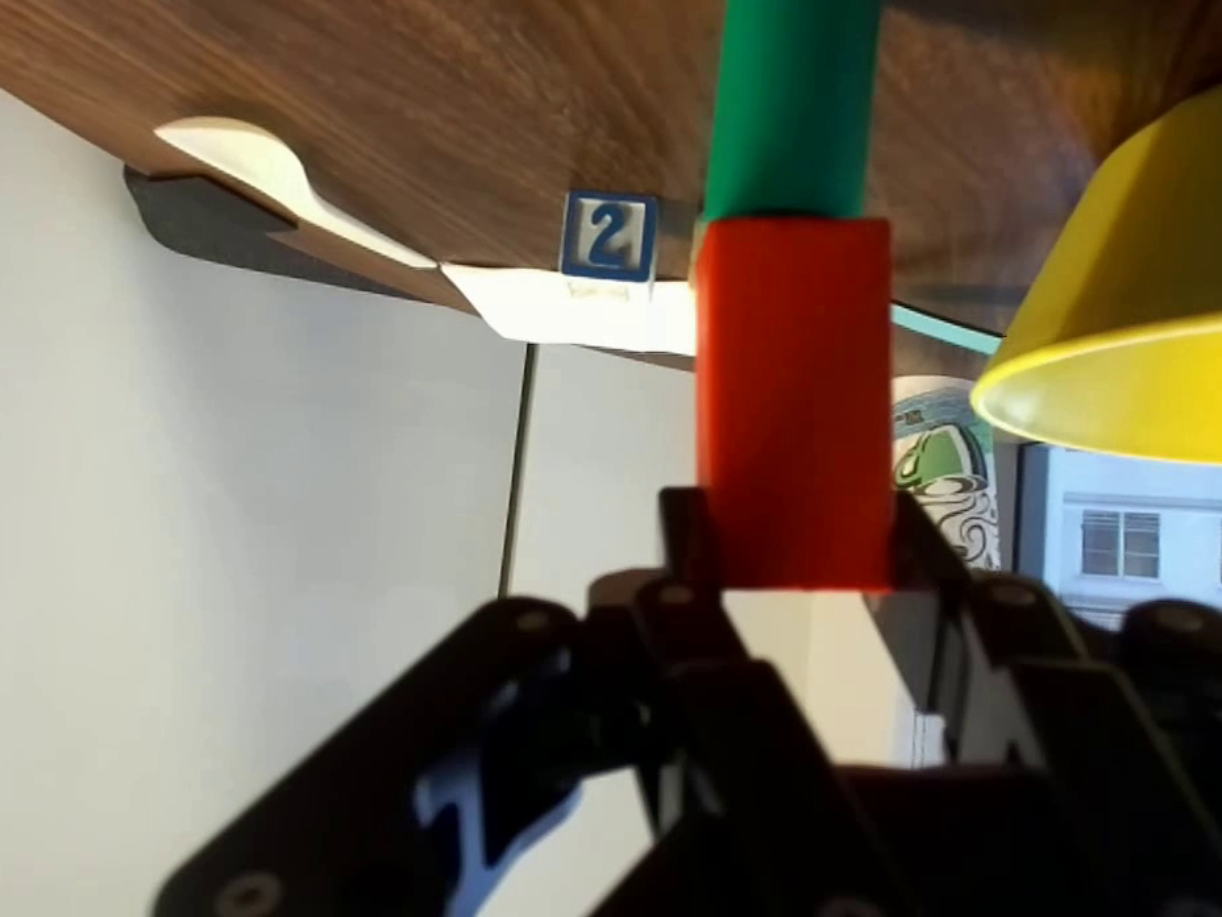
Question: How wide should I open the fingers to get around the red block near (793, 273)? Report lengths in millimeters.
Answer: 30 mm.

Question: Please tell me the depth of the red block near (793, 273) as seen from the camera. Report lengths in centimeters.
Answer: 15.6 cm.

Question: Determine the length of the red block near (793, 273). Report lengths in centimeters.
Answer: 6.0 cm.

